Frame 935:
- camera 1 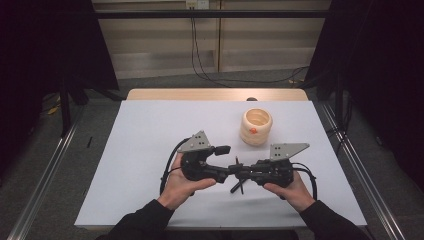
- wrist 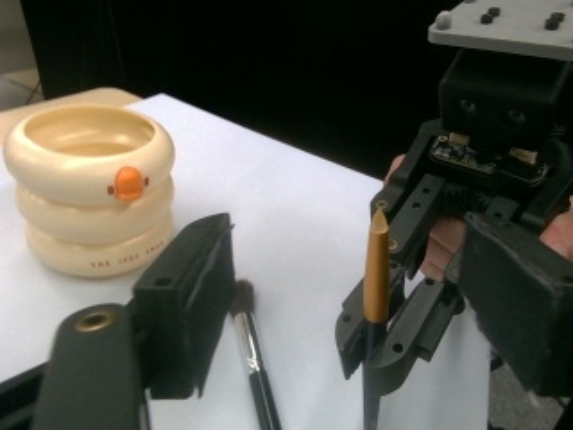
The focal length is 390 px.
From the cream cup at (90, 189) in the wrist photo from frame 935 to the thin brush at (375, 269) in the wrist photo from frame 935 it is 20.0 cm.
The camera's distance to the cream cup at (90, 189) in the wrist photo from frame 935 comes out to 24.0 cm.
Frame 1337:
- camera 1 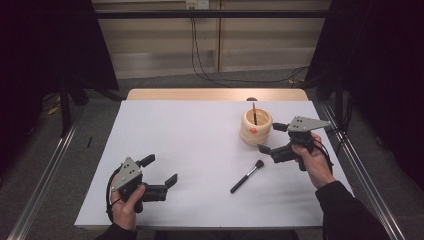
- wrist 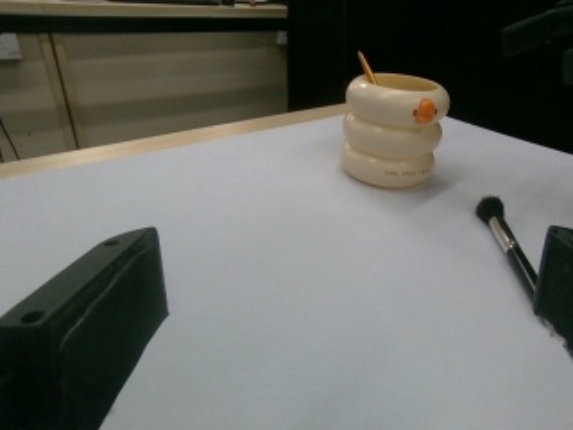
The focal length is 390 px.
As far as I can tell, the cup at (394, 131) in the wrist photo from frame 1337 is 36.0 cm from the camera.
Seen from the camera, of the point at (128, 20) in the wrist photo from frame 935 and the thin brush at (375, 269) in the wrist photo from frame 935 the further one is the point at (128, 20) in the wrist photo from frame 935.
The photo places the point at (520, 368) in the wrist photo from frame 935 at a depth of 7.6 cm.
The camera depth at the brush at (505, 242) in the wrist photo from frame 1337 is 30.1 cm.
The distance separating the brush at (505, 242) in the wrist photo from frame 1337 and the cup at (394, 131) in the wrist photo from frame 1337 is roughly 13.8 cm.
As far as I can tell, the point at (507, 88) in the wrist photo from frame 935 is 14.1 cm from the camera.
